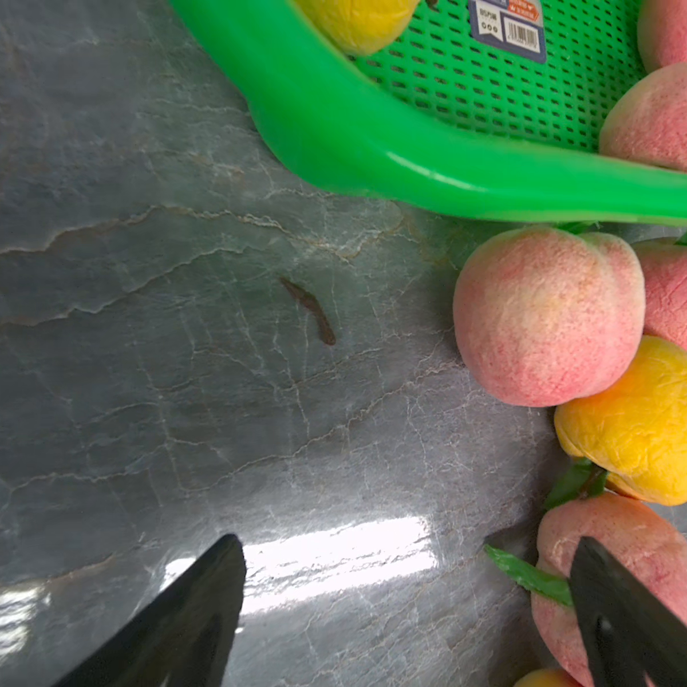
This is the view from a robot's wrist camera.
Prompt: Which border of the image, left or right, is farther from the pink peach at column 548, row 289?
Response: left

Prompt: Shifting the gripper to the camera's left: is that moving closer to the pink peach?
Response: no

